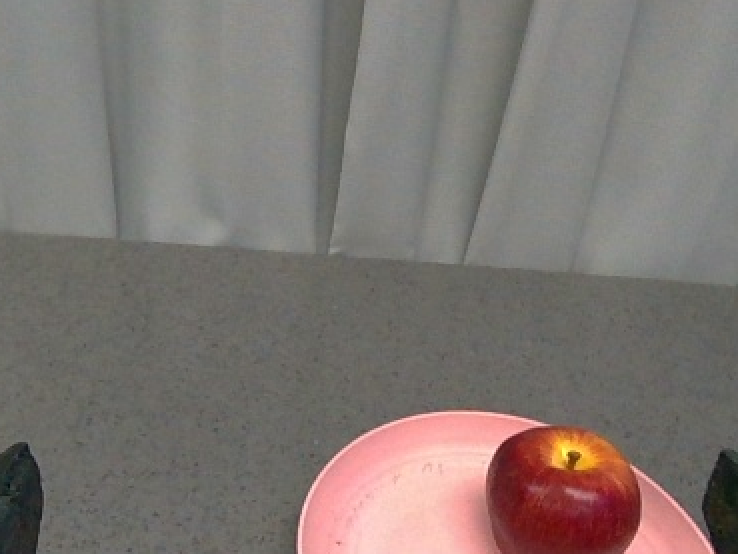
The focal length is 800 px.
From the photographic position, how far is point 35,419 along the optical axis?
504mm

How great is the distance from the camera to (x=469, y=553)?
44.5 centimetres

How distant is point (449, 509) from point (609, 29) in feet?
1.305

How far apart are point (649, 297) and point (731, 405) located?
152mm

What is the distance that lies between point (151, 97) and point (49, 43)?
92 mm

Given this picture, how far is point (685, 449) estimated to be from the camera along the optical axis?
56.1 centimetres

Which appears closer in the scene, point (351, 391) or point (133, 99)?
point (351, 391)

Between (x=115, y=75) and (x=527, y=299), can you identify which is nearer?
(x=115, y=75)

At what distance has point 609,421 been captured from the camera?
1.893 ft

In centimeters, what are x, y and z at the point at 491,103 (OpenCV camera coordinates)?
(10.1, -14.5, 69.2)

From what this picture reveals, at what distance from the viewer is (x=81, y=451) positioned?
483mm

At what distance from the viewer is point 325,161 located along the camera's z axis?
28.08 inches

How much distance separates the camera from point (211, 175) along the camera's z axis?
2.326 ft

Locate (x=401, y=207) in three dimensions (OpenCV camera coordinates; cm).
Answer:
(2.7, -6.2, 72.5)

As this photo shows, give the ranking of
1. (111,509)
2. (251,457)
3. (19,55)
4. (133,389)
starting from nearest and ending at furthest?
(111,509) → (251,457) → (133,389) → (19,55)

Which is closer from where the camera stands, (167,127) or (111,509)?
(111,509)

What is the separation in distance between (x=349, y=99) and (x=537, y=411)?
301 mm

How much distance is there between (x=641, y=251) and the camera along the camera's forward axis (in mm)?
761

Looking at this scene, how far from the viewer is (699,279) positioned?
2.563 ft

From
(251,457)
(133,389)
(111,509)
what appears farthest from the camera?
(133,389)

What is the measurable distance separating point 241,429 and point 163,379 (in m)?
0.078

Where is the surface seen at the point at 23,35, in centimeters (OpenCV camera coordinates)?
(-28.3, -19.8, 64.0)

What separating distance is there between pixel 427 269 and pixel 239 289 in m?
0.176
